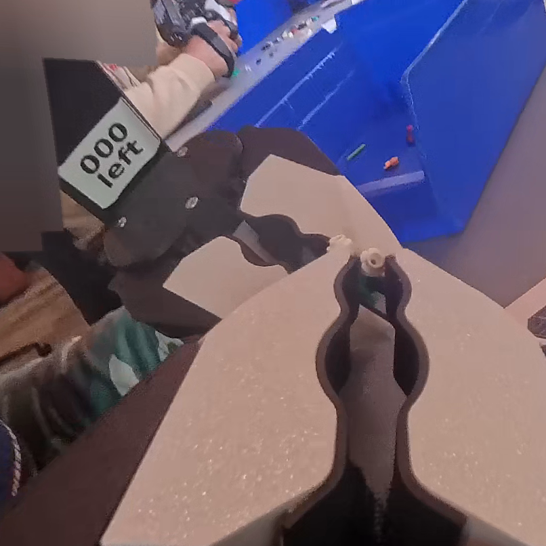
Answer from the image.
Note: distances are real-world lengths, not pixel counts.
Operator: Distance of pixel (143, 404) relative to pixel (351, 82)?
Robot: Around 52.6 cm.
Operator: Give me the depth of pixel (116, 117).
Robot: About 23.7 cm.
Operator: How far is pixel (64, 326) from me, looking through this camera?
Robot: 326.7 cm from the camera.
